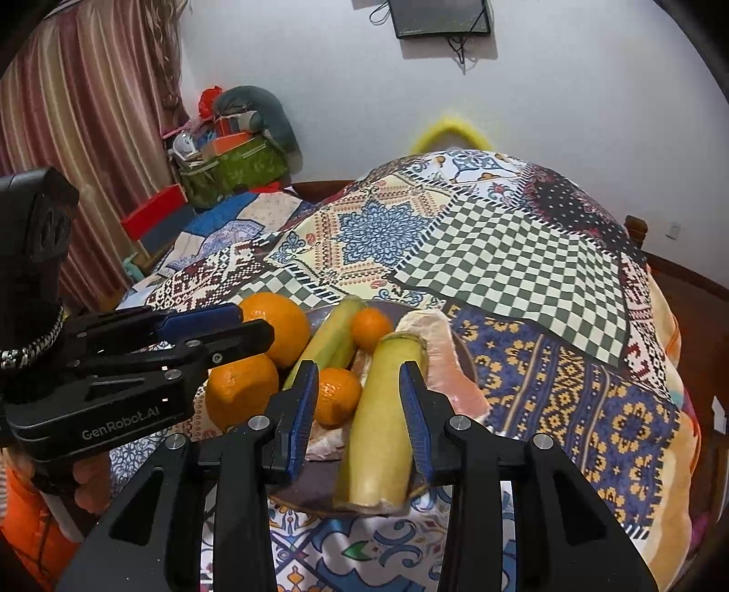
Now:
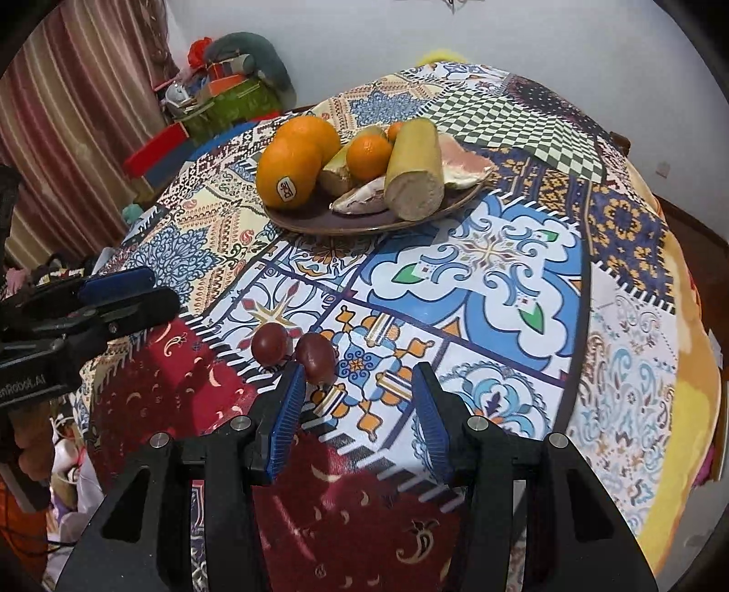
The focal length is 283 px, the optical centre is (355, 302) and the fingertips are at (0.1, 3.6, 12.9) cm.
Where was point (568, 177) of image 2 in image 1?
[583, 372]
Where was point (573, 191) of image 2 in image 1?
[584, 404]
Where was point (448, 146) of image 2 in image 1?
[442, 357]
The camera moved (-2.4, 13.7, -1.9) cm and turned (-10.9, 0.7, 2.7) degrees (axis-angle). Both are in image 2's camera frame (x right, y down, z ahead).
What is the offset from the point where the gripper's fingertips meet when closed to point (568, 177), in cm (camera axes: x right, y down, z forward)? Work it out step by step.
Match in image 1: (583, 372)
Lens distortion: too large to triangulate
Depth ≈ 18.5 cm
Right of the camera ≈ 19.5 cm
Down from the camera ≈ -11.5 cm
Offset = (right, down, depth) - fingertips = (19.5, -11.5, 18.5) - (0.1, 3.6, 12.9) = (19.4, -15.1, 5.6) cm
Between the fingers? no
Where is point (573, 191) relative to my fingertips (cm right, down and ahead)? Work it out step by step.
Match in image 1: (584, 404)
Lens distortion: too large to triangulate
Depth ≈ 18.0 cm
Right of the camera ≈ 19.3 cm
Down from the camera ≈ -9.9 cm
Offset = (right, down, depth) - fingertips = (19.3, -9.9, 18.0) - (0.1, 3.6, 12.9) = (19.2, -13.5, 5.1) cm
Between the fingers? no
